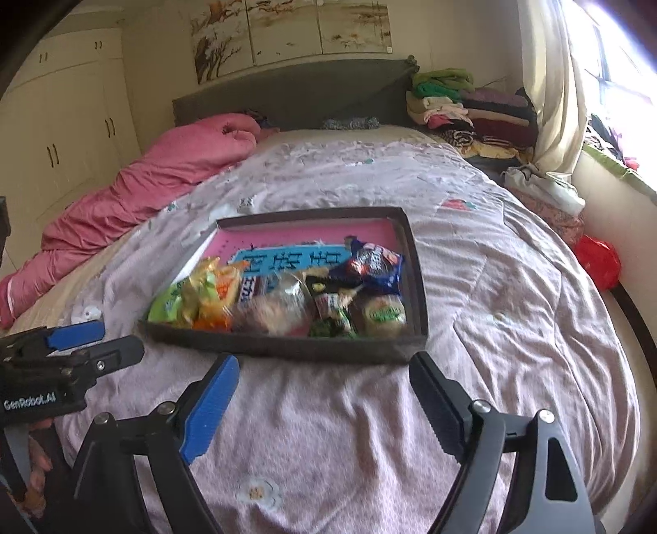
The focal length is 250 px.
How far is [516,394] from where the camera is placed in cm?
15.7

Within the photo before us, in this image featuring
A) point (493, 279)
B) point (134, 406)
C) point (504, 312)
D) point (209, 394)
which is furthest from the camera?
point (493, 279)

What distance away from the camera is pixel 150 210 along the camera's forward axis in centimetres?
61.2

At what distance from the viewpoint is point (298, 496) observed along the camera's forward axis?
0.428ft

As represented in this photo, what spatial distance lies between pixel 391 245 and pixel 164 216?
0.583 meters

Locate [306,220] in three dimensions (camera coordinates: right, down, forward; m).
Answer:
(-0.030, -0.100, 0.374)

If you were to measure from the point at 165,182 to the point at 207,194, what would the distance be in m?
0.193

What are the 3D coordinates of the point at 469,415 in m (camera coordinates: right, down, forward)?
(0.046, 0.042, 0.064)

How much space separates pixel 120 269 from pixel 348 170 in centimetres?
59.9

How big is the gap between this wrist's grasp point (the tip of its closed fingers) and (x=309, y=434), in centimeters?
8.5

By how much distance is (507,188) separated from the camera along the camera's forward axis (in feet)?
3.604

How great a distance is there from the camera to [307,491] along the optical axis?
133 millimetres

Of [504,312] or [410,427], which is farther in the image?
[504,312]

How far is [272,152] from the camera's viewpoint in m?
0.899

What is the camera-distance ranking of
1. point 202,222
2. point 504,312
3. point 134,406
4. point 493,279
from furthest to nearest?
1. point 202,222
2. point 493,279
3. point 504,312
4. point 134,406

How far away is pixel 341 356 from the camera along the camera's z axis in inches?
7.96

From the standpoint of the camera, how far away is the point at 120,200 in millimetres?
530

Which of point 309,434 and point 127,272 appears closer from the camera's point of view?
point 309,434

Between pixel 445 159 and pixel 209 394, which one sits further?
pixel 445 159

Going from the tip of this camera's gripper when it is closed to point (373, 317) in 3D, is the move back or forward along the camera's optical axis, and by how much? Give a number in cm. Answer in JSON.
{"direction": "forward", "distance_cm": 7.2}

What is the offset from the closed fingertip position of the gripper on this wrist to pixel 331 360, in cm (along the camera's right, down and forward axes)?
(0.4, 2.5, 7.8)

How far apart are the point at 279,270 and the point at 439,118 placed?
1.587m

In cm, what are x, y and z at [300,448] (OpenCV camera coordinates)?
(-1.9, 12.0, 15.9)

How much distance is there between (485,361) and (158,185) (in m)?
0.890

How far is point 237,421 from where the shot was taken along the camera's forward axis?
0.175 m

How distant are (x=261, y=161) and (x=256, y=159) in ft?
0.195

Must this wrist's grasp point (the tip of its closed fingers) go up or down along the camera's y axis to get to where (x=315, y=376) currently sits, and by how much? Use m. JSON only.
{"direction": "down", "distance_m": 0.039}
